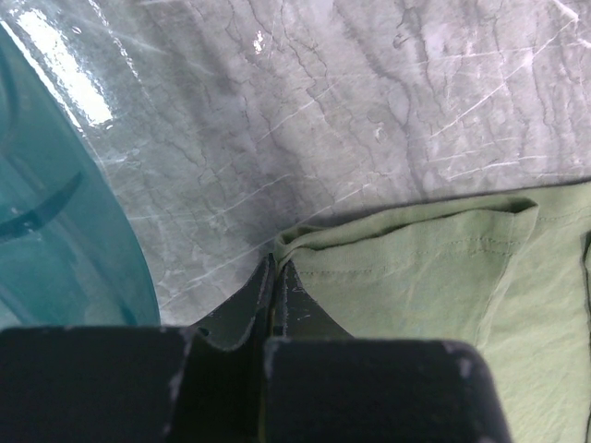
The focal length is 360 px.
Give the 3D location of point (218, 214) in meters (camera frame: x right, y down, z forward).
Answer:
(-0.031, -0.004, 0.148)

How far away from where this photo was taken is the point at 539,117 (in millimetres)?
156

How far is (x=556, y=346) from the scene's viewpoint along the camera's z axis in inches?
9.52

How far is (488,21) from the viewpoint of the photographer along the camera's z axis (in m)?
0.132

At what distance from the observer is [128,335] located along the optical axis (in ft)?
0.111

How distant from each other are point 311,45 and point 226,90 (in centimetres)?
3.3

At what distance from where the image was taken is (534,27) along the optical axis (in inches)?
5.38

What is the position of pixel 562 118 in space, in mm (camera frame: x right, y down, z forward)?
(119, -47, 159)

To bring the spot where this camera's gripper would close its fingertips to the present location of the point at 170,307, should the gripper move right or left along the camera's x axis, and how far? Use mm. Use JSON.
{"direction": "left", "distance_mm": 51}

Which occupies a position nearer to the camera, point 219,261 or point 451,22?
point 451,22

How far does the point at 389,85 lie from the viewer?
0.137 m

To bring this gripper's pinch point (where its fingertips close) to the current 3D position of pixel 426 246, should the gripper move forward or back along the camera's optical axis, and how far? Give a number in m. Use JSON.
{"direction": "forward", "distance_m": 0.030}

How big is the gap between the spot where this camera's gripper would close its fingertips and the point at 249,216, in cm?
2.4

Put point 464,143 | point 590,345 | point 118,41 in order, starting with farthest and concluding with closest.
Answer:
point 590,345
point 464,143
point 118,41

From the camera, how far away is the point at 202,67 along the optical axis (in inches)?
4.77

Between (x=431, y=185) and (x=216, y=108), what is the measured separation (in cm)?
9.8

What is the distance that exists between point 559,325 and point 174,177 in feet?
0.818

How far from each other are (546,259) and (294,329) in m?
0.185

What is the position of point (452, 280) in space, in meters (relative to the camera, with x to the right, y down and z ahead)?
(0.084, 0.030, 0.192)

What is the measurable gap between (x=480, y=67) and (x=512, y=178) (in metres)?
0.058

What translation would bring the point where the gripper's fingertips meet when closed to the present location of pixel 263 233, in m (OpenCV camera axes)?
(-0.007, -0.014, 0.007)

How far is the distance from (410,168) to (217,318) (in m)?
0.108

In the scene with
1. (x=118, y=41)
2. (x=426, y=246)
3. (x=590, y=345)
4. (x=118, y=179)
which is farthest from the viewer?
(x=590, y=345)

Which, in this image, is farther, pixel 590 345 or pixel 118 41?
pixel 590 345

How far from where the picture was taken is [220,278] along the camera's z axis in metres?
0.163

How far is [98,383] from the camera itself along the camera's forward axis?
0.101 ft

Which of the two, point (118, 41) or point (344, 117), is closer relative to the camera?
point (118, 41)
